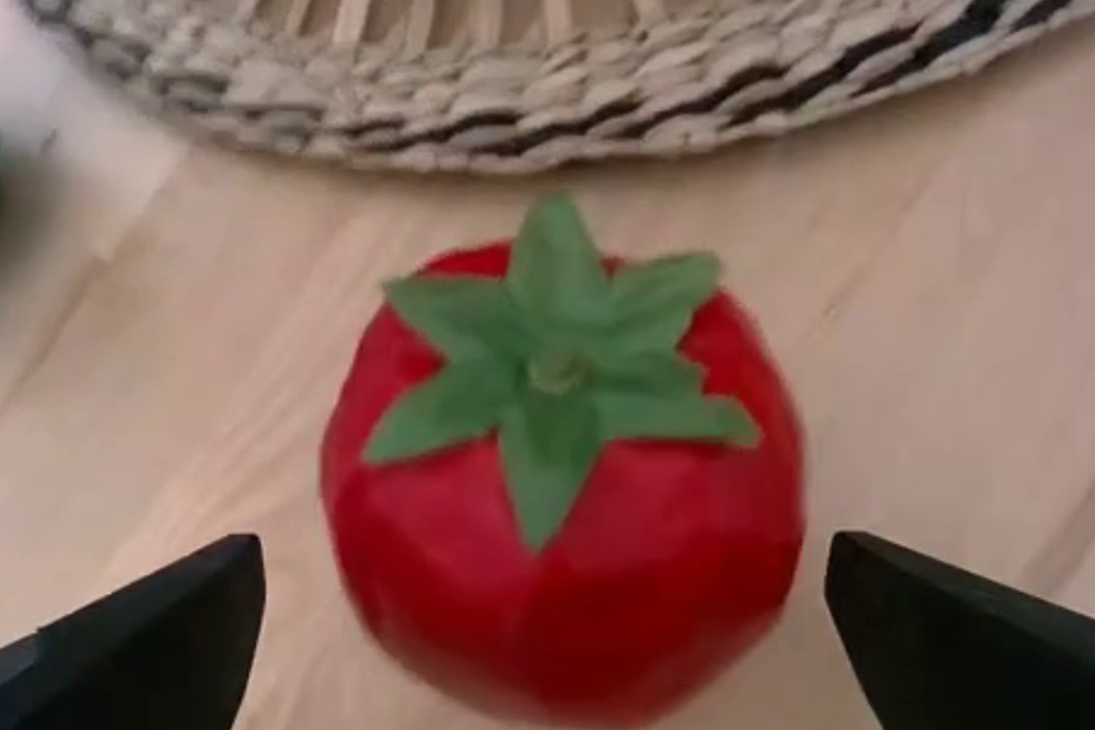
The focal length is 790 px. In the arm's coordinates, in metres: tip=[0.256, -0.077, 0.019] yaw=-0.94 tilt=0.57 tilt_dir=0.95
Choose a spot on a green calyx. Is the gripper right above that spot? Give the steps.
Green calyx: pixel (559, 489)
Going straight down, the gripper lands at: (538, 574)
Offset right in the image ≈ 0.006 m
Offset up in the image ≈ 0.009 m
Image right, in the arm's axes = (cos(yaw), sin(yaw)) = (cos(-0.94), sin(-0.94)) = (0.590, -0.808)
Image up, in the arm's axes = (-sin(yaw), cos(yaw)) = (0.808, 0.590)
Move = offset right * image right + offset up * image up = 0.006 * (0.590, -0.808) + 0.009 * (0.808, 0.590) = (0.011, 0.000) m
New position = tip + move = (0.256, -0.077) + (0.011, 0.000) = (0.267, -0.077) m
Length of the move = sqrt(0.011^2 + 0.000^2) = 0.011 m
Lined up (within 0.02 m)? 0.011 < 0.02, so yes
